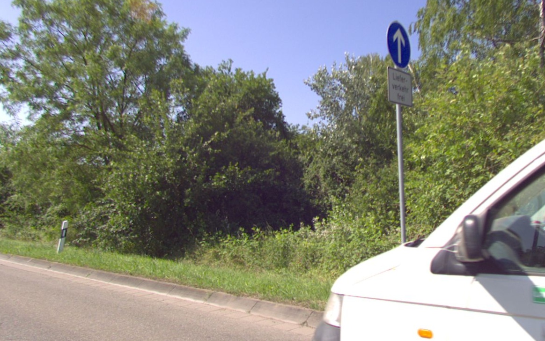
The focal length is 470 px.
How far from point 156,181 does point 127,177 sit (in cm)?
81

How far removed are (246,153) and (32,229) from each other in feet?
33.8

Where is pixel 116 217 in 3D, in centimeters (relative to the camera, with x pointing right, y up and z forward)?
(-546, -161, 1664)

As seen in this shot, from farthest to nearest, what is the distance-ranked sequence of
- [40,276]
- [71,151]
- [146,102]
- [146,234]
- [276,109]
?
[276,109], [71,151], [146,102], [146,234], [40,276]

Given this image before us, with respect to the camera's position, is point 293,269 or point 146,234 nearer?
point 293,269

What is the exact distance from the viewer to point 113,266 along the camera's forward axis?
1002cm

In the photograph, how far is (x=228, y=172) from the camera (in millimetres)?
17300

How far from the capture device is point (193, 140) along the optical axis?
1560 cm

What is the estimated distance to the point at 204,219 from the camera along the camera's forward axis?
1529 cm

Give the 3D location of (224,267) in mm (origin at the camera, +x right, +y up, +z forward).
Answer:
(-1262, -2422, 11989)

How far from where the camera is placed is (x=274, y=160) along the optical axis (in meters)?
21.4

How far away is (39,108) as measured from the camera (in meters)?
16.3

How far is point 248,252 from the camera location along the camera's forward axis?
1167 cm

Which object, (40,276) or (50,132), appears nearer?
(40,276)

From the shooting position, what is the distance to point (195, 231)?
14.7 m

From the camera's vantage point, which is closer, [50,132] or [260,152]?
[50,132]

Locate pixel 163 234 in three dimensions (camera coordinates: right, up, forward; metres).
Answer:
(-3.36, -1.93, 14.55)

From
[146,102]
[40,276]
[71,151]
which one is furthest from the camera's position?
[71,151]

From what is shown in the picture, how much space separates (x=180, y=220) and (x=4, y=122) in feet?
23.1

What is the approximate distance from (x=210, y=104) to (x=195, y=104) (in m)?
0.59

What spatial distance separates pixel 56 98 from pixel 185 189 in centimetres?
573

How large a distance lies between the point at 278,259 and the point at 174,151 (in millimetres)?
4791

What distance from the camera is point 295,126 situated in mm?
25894
